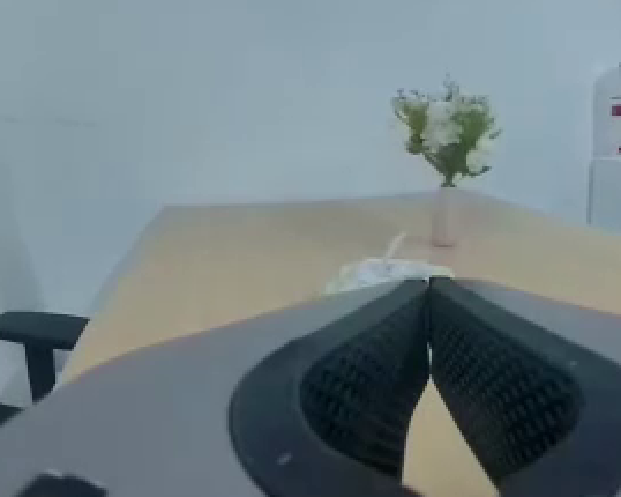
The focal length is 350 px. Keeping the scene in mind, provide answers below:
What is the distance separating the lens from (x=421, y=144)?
643 mm

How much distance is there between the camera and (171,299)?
20.98 inches

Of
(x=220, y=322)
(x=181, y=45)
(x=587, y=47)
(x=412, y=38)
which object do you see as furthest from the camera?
(x=587, y=47)

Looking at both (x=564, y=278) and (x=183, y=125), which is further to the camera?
(x=183, y=125)

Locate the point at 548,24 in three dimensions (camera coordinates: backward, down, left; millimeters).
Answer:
(-1056, -948, -1020)

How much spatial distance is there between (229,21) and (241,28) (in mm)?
39

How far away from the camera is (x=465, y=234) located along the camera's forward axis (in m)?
0.735

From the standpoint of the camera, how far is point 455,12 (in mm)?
971

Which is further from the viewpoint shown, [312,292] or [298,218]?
[298,218]

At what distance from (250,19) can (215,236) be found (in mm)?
611

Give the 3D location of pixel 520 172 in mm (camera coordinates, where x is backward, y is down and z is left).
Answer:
(-1260, -277, -866)

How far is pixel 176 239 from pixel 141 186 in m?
0.331

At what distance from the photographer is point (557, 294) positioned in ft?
1.459

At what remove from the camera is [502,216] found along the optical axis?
0.839 m

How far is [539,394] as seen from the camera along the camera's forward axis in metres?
0.069

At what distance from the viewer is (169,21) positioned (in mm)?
850

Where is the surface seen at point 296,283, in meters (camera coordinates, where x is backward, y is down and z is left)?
(-0.580, 0.054, 0.022)

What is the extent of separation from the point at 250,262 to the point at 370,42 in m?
0.776

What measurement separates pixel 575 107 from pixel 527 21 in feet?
1.711

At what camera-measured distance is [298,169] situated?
1.064 metres

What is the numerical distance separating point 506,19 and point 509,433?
1.499 metres

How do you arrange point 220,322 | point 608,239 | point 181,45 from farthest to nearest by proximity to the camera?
point 181,45
point 608,239
point 220,322

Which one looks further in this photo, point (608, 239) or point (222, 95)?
point (222, 95)
